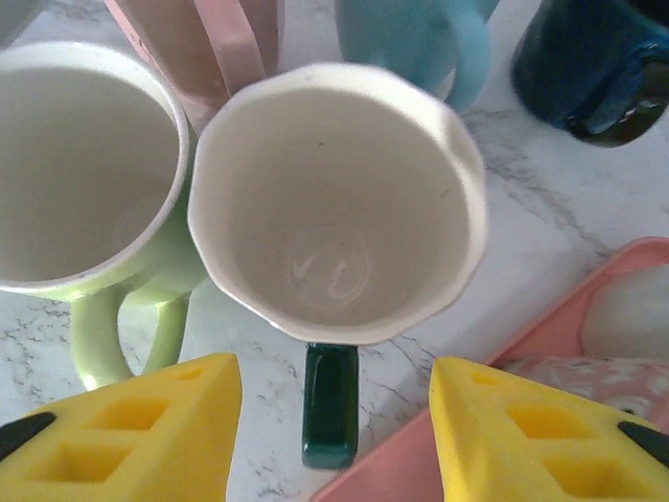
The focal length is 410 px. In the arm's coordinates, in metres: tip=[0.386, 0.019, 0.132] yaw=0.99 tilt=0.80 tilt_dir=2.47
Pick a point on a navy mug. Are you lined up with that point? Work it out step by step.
Navy mug: at (585, 63)
Where the gripper would land, going straight down: (330, 374)
Offset right in the image: about 0.127 m
Offset up in the image: about 0.147 m
Image right, in the arm's axes = (cos(yaw), sin(yaw)) = (cos(0.99), sin(0.99)) = (0.549, 0.836)
Image up, in the arm's axes = (-sin(yaw), cos(yaw)) = (-0.836, 0.549)
Move = offset right * image right + offset up * image up = 0.127 * (0.549, 0.836) + 0.147 * (-0.836, 0.549) = (-0.053, 0.187) m
Goal = tip + move = (0.386, 0.019) + (-0.053, 0.187) = (0.333, 0.206) m
Length of the move = sqrt((-0.053)^2 + 0.187^2) = 0.194 m
Lined up (within 0.02 m)? 0.194 >= 0.02, so no
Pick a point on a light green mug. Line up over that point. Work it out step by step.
Light green mug: at (73, 178)
Where the gripper would land, going straight down: (330, 374)
Offset right in the image: about -0.106 m
Offset up in the image: about 0.076 m
Image right, in the arm's axes = (cos(yaw), sin(yaw)) = (cos(0.99), sin(0.99)) = (0.549, 0.836)
Image up, in the arm's axes = (-sin(yaw), cos(yaw)) = (-0.836, 0.549)
Move = offset right * image right + offset up * image up = -0.106 * (0.549, 0.836) + 0.076 * (-0.836, 0.549) = (-0.122, -0.047) m
Goal = tip + move = (0.386, 0.019) + (-0.122, -0.047) = (0.264, -0.028) m
Length of the move = sqrt((-0.122)^2 + (-0.047)^2) = 0.131 m
Lined up before moving (within 0.02 m)? 0.131 >= 0.02, so no
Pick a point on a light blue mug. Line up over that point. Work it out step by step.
Light blue mug: at (413, 36)
Where the gripper would land, going straight down: (330, 374)
Offset right in the image: about 0.036 m
Offset up in the image: about 0.140 m
Image right, in the arm's axes = (cos(yaw), sin(yaw)) = (cos(0.99), sin(0.99)) = (0.549, 0.836)
Image up, in the arm's axes = (-sin(yaw), cos(yaw)) = (-0.836, 0.549)
Move = offset right * image right + offset up * image up = 0.036 * (0.549, 0.836) + 0.140 * (-0.836, 0.549) = (-0.097, 0.107) m
Goal = tip + move = (0.386, 0.019) + (-0.097, 0.107) = (0.289, 0.126) m
Length of the move = sqrt((-0.097)^2 + 0.107^2) = 0.144 m
Lined up before moving (within 0.02 m)? 0.144 >= 0.02, so no
